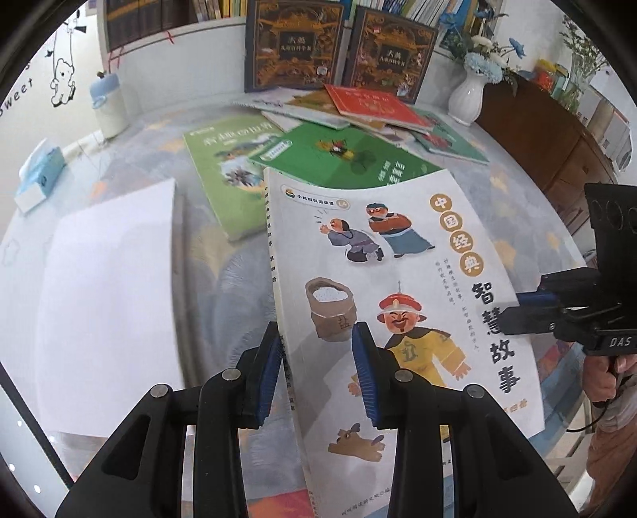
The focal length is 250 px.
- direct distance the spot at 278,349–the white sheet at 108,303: 14.1 centimetres
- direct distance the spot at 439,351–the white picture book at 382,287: 5.9 centimetres
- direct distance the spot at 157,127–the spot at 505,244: 59.4 centimetres
